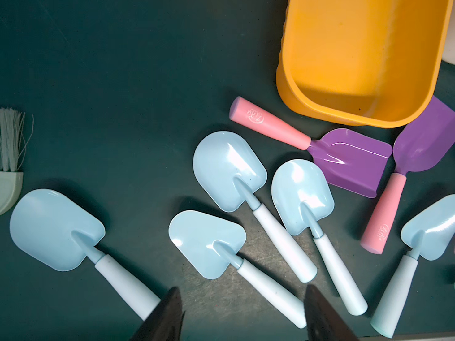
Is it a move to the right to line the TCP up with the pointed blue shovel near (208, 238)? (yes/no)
No.
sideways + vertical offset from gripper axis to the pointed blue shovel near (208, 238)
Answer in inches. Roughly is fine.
2 inches to the left and 4 inches down.
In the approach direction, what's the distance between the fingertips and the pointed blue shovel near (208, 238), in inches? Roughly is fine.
About 5 inches.
